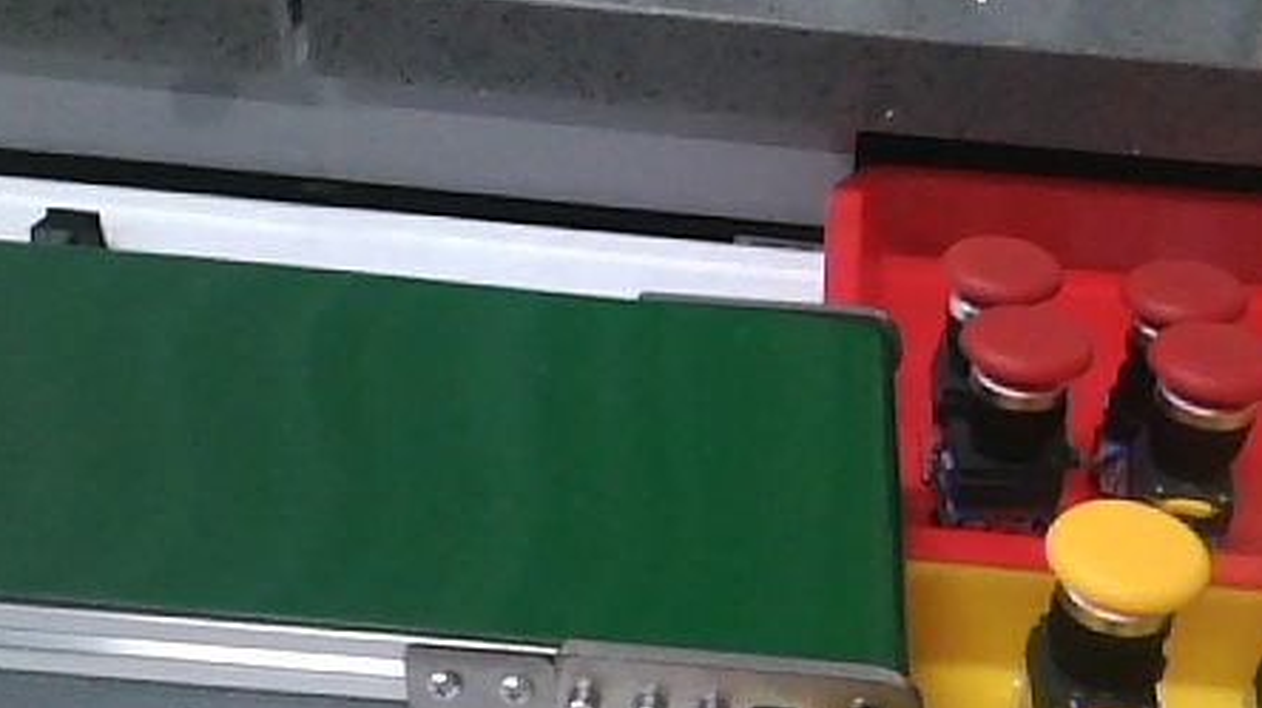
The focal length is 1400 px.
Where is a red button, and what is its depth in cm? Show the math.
Position in the image: (993, 271)
Edges: (947, 271), (1061, 271)
Size in pixels = 1061 - 947 = 114 px
Physical size ≈ 3.5 cm
Distance from the camera = focal length × physical size / size in pixels = 1400 × 3.5 / 114 = 43.0 cm
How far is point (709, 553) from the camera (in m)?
0.330
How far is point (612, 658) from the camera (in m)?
0.300
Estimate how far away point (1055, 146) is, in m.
0.548
